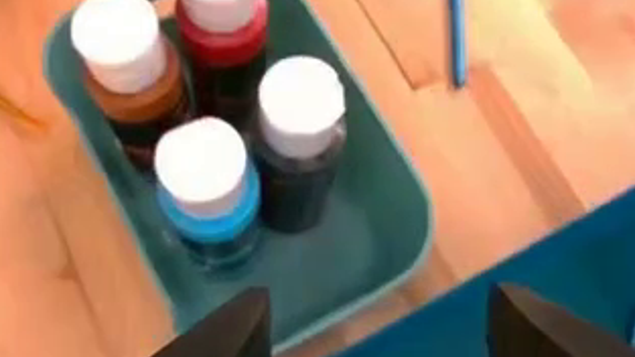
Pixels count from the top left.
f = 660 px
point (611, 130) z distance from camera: 327 mm
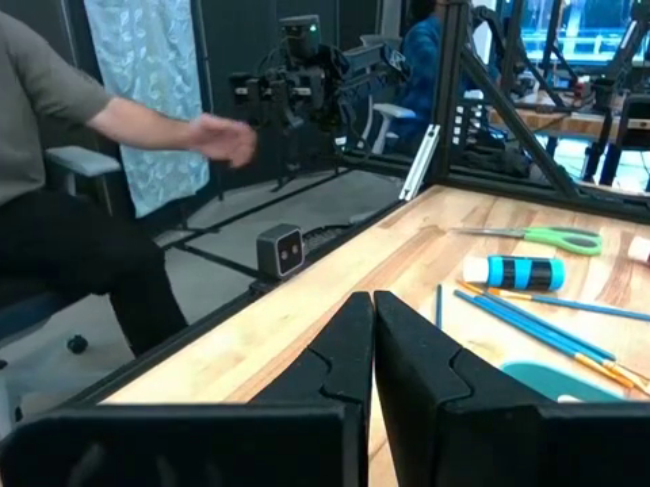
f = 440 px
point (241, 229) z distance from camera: 2590 mm
